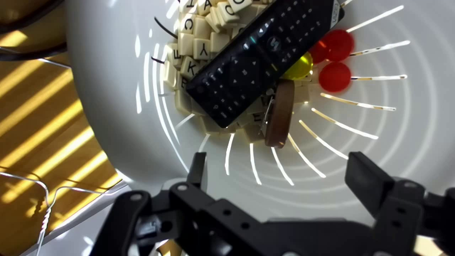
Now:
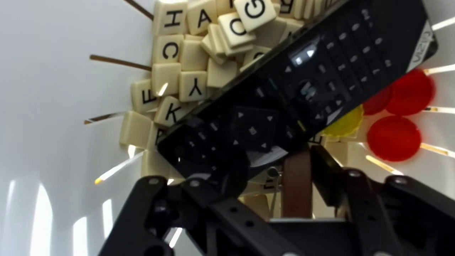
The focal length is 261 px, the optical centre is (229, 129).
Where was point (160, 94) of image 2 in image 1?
[183, 53]
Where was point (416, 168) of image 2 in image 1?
[350, 92]
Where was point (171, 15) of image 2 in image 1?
[188, 1]
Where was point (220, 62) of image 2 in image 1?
[218, 31]
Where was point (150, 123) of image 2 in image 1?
[178, 73]
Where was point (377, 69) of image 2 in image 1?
[312, 27]
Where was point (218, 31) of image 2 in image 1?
[216, 12]
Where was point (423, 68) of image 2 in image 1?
[345, 29]
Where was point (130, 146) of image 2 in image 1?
[166, 88]
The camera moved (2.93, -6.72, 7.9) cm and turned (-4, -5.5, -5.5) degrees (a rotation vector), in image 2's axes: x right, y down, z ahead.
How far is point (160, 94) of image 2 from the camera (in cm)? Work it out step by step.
Same point in image 1: (183, 53)
Lens distortion: small
With the camera's turn undone = (183, 53) rotated by (4, 5.5, 5.5) degrees = (216, 31)
Disparity in y = 31 - 94 = -63 px
Pixels from centre = 31 - 129 = -98 px
Depth = (focal length × move down - pixels from centre × move ahead) / disparity = (261 × (-6.72) - (-98) × 7.9) / (-63) = (-1753.92 - (-774.2)) / (-63) = -979.72 / (-63) = 15.6 cm
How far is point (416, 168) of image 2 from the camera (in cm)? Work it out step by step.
Same point in image 1: (350, 92)
Lens distortion: small
With the camera's turn undone = (350, 92) rotated by (4, 5.5, 5.5) degrees = (388, 85)
Disparity in y = 85 - 168 = -83 px
Pixels from centre = 85 - 129 = -44 px
Depth = (focal length × move down - pixels from centre × move ahead) / disparity = (261 × (-6.72) - (-44) × 7.9) / (-83) = (-1753.92 - (-347.6)) / (-83) = -1406.32 / (-83) = 16.9 cm
